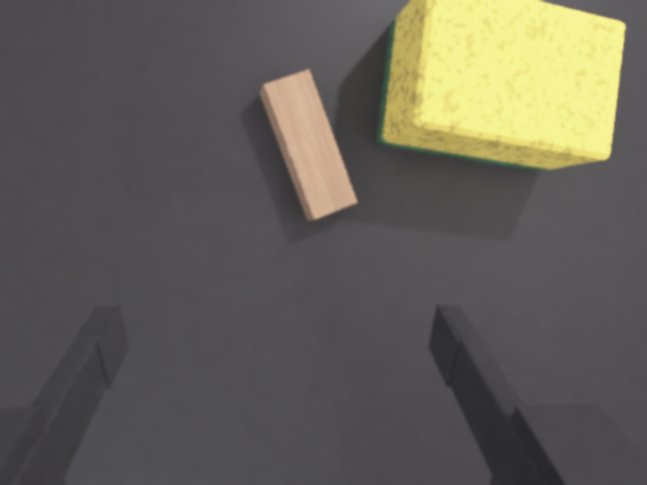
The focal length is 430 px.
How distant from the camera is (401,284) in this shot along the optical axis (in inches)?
8.32

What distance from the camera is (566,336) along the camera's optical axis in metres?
0.237

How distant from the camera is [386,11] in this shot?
0.206 metres

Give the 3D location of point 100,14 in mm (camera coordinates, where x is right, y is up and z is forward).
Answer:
(-92, 94, 172)

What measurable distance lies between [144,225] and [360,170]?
3.93 inches

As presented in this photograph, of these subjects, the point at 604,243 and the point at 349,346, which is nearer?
the point at 349,346

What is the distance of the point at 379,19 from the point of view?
0.673 feet

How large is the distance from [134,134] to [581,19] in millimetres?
190

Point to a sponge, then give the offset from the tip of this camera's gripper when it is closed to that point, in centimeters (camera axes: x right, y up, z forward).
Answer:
[502,82], offset (8.3, 8.7, 5.5)

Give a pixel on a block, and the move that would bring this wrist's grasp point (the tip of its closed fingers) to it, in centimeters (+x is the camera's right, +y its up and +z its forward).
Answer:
[307, 144], offset (0.6, 6.5, 6.1)

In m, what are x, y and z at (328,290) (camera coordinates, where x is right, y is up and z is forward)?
(0.002, -0.022, 0.202)

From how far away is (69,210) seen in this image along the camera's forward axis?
17.0 centimetres

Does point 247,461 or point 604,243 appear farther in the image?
point 604,243

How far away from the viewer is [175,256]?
182 mm

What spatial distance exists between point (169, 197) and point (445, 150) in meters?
0.125

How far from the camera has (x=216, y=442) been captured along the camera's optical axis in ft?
0.620

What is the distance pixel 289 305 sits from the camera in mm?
197

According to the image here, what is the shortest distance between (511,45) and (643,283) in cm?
15.6
